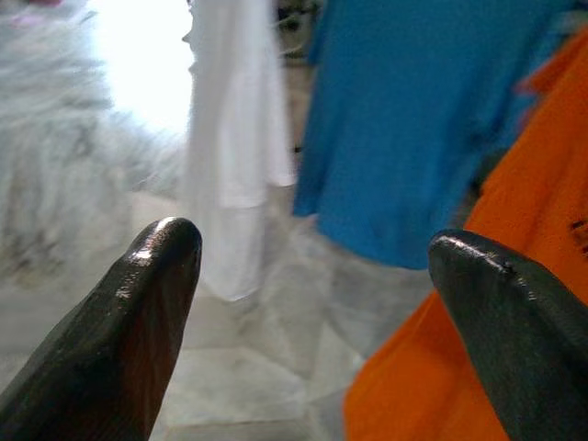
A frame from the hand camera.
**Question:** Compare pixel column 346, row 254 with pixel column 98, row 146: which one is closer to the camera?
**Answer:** pixel column 346, row 254

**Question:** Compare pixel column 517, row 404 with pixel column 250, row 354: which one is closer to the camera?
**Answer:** pixel column 517, row 404

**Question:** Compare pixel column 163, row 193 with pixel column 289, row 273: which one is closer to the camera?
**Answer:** pixel column 289, row 273

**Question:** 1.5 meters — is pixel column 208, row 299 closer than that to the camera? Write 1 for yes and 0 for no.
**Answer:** 1

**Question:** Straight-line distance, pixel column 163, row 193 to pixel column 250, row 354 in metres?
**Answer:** 0.540

